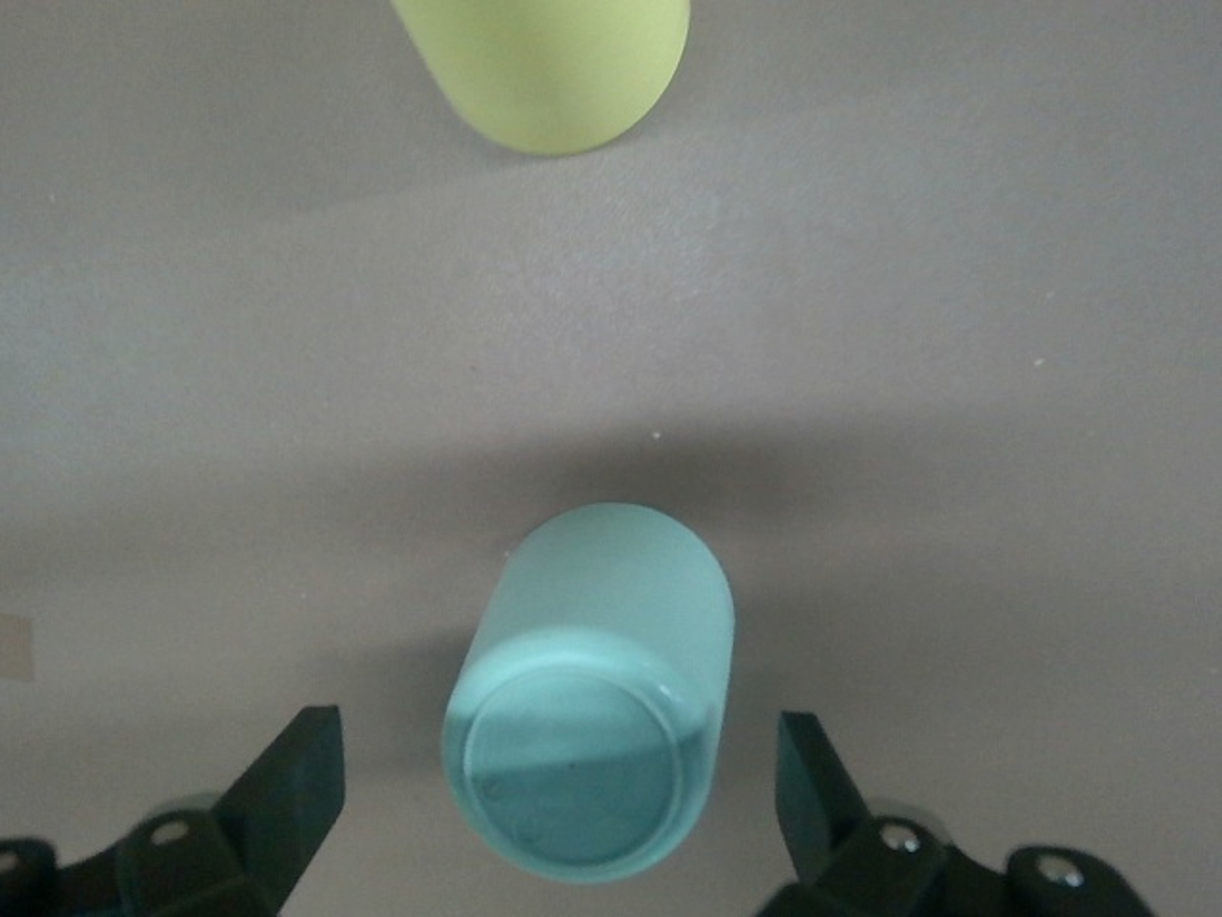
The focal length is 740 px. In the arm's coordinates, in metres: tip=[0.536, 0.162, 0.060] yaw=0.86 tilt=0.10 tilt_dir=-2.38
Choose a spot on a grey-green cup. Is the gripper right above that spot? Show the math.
Grey-green cup: at (594, 688)
Where the gripper would land: (567, 730)
Error right in the picture ≈ 0.009 m
Error up in the picture ≈ 0.018 m
Picture right, in the arm's axes = (cos(yaw), sin(yaw)) = (cos(0.86), sin(0.86)) = (0.652, 0.758)
Picture up, in the arm's axes = (-sin(yaw), cos(yaw)) = (-0.758, 0.652)
Move = error right × picture right + error up × picture up = 0.009 × (0.652, 0.758) + 0.018 × (-0.758, 0.652) = (-0.008, 0.019) m
New position = tip + move = (0.536, 0.162) + (-0.008, 0.019) = (0.528, 0.181) m
Distance to move = √((-0.008)² + 0.019²) = 0.021 m
Lined up (within 0.02 m)? 0.021 ≥ 0.02, so no
